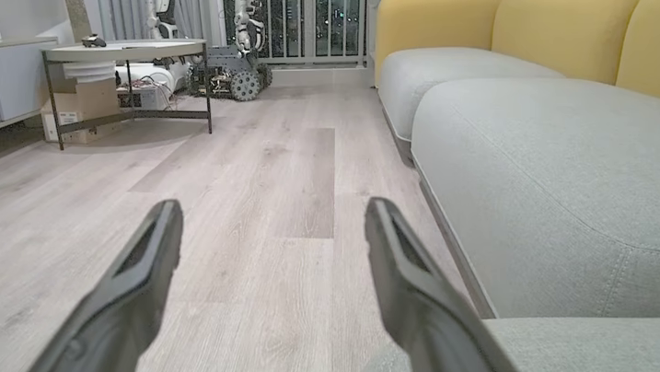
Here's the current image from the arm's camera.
- is the camera less than 100 centimetres away from the spot at [184, 10]
Return a boolean.
- false
- Locate a low table with one point.
- [124, 52]
